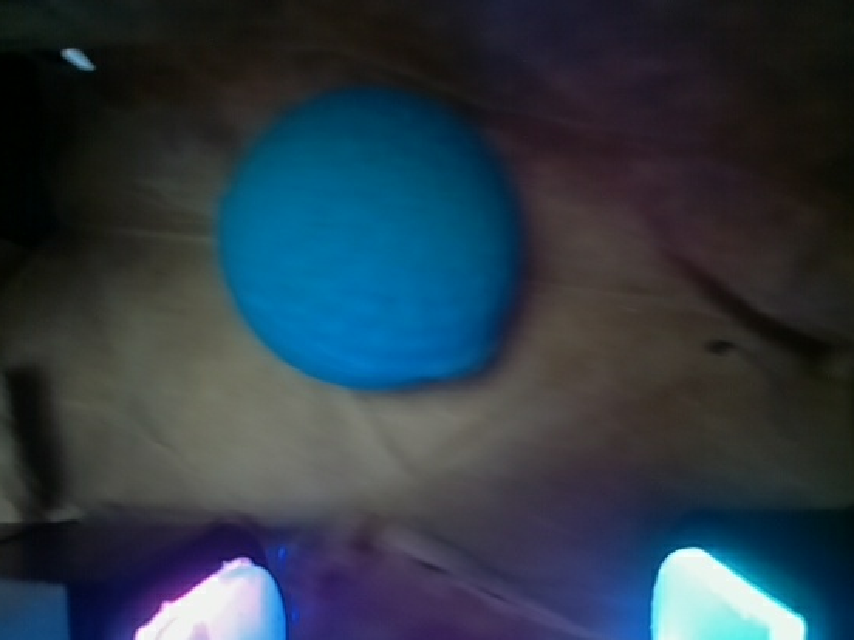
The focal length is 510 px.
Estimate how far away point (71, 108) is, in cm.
7.8
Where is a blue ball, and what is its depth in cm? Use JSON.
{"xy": [368, 235], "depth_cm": 6.0}
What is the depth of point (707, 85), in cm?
6.2
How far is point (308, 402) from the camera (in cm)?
8.1
